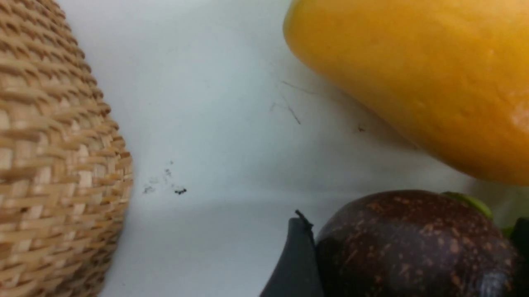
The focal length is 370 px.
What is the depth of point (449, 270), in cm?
8.3
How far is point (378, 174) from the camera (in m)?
0.157
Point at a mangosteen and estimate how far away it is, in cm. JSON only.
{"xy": [413, 242], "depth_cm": 8.7}
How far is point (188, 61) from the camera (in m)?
0.163
